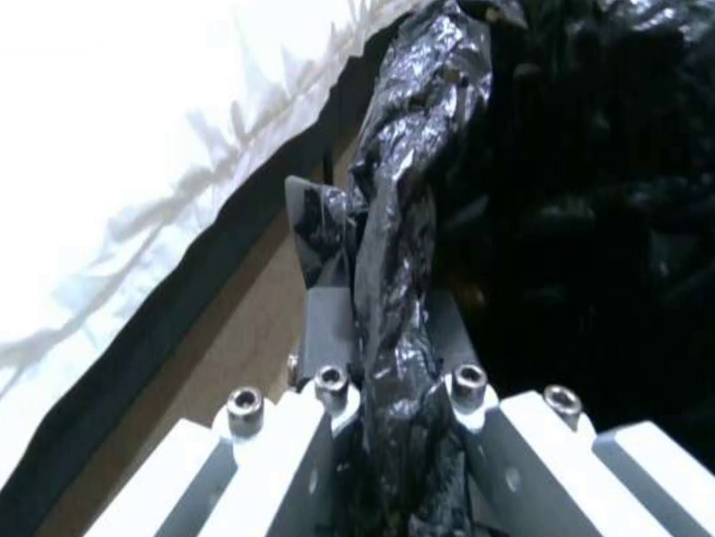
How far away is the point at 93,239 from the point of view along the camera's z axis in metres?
0.315

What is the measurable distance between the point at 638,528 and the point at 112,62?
37.2cm

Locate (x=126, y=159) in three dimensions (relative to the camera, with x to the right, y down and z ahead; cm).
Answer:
(-18.6, -6.6, 33.5)

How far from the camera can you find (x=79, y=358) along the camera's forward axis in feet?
1.081

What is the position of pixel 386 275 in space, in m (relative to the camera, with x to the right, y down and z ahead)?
(0.007, 0.001, 0.101)

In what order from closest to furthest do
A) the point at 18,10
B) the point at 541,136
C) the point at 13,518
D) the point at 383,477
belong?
the point at 383,477, the point at 541,136, the point at 18,10, the point at 13,518

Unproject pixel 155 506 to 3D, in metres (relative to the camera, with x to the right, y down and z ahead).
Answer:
(-0.036, 0.031, 0.073)

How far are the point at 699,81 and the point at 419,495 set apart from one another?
0.503 feet

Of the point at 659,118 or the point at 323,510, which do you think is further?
the point at 659,118

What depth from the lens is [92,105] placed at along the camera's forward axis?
0.999 feet

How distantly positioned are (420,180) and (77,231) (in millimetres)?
296

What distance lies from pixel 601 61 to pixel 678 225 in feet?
0.209

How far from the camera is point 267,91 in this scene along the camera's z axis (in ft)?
1.721

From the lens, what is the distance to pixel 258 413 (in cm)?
9.4

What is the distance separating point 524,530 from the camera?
8.6 cm

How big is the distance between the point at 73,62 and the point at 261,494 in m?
0.316

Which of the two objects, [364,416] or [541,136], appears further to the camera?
[541,136]

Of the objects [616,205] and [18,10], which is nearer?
[616,205]

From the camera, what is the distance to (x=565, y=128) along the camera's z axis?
16.5 cm

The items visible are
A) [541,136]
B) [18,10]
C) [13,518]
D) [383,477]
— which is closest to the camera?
[383,477]

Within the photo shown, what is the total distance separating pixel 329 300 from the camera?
12.5 cm

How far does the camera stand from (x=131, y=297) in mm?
375

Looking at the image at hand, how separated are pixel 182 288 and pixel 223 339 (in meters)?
0.285
